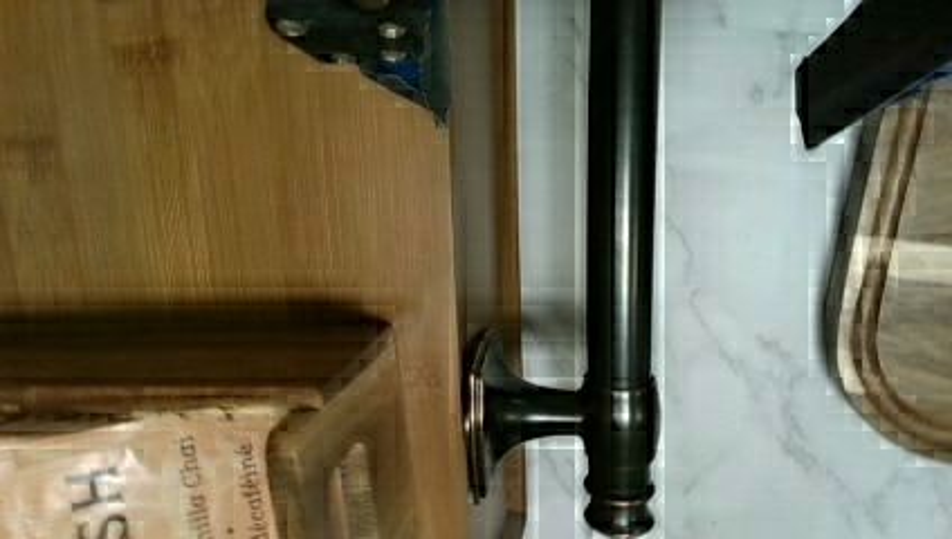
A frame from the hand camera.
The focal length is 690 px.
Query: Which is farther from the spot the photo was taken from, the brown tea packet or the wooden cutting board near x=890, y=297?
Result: wooden cutting board
